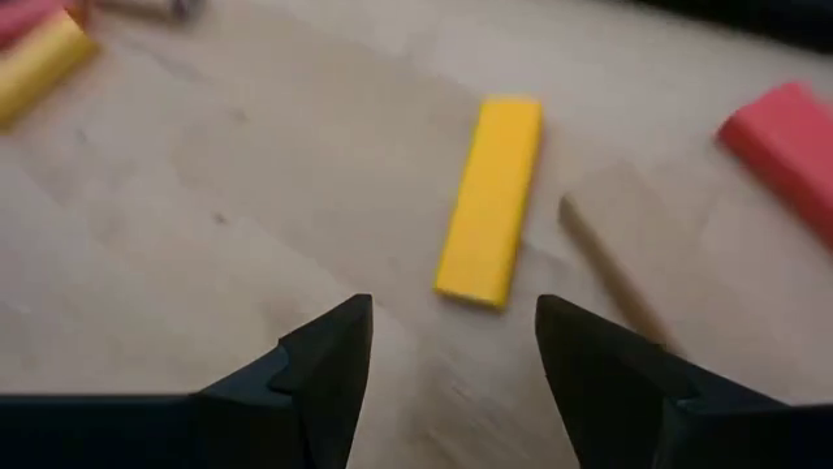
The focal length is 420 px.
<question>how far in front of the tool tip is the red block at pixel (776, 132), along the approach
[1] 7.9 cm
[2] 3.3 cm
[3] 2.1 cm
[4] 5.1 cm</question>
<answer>[2]</answer>
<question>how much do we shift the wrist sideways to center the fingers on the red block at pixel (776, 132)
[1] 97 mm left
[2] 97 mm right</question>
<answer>[2]</answer>
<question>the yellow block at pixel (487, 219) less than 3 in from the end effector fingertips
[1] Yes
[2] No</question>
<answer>[1]</answer>
